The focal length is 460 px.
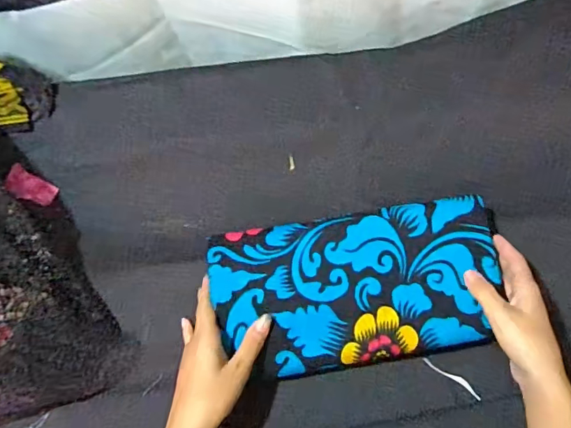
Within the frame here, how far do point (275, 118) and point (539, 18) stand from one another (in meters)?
0.380

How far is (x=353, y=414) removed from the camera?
17.86 inches

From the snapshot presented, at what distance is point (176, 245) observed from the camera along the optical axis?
21.71 inches

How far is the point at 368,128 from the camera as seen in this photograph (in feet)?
1.791

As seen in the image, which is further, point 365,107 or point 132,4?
point 132,4

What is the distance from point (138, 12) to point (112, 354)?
1.805 feet

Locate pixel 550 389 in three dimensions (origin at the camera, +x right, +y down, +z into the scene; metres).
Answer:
(0.213, 0.141, 0.335)

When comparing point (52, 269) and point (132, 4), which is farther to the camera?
point (132, 4)

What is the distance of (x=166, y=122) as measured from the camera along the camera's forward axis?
0.592 m

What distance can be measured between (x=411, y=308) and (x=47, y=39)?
0.686 metres

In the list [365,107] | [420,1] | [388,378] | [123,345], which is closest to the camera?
[388,378]

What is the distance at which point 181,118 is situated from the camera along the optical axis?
1.943 feet

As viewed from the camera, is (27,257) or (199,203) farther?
(199,203)

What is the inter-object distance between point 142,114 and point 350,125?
0.248 meters

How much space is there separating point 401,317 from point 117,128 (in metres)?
0.398

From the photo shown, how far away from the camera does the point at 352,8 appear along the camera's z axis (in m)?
0.746

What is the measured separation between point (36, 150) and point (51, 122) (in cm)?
3.7

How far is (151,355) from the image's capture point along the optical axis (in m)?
0.502

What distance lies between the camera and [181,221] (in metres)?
0.563

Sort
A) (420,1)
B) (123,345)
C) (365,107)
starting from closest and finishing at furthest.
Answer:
(123,345), (365,107), (420,1)

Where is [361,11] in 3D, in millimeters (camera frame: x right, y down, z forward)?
(126, -320, 752)

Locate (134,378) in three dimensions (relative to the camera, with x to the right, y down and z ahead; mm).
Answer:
(-149, 170, 496)

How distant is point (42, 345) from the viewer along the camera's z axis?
0.479 meters
